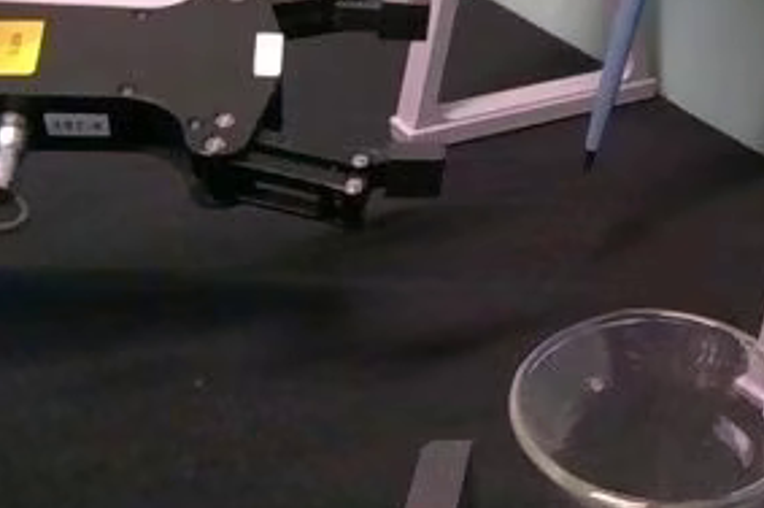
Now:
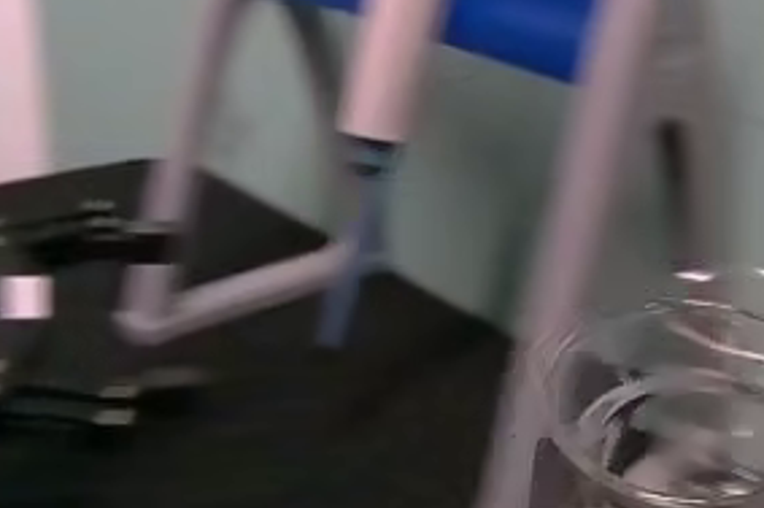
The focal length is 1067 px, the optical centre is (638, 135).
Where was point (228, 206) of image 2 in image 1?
[497, 22]
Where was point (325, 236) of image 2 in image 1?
[598, 61]
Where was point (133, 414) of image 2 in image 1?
[376, 184]
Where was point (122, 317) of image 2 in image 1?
[388, 121]
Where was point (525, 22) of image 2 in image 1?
out of view
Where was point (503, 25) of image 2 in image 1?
out of view
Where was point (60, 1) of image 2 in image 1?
out of view
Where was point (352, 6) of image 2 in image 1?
out of view
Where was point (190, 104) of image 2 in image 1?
out of view
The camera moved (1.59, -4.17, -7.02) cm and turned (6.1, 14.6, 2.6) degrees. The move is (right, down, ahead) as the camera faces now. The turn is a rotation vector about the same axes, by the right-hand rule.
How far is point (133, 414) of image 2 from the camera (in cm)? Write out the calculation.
Same point in image 1: (376, 184)
Lens distortion: small
Corrected for the turn = (376, 184) rotated by (-6.1, -14.6, -2.6) degrees = (61, 331)
Shift in y = 331 − 414 = -83 px
Pixels from centre = 331 − 135 = 196 px
Depth = (focal length × move down − pixels from centre × move ahead) ÷ shift = (1067 × (-4.17) − 196 × (-7.02)) ÷ (-83) = (-4449.39 − (-1375.92)) ÷ (-83) = -3073.47 ÷ (-83) = 37.0 cm
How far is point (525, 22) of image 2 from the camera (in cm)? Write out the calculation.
Same point in image 1: out of view, so can't triangulate
Depth by eye ≈ 44.4 cm
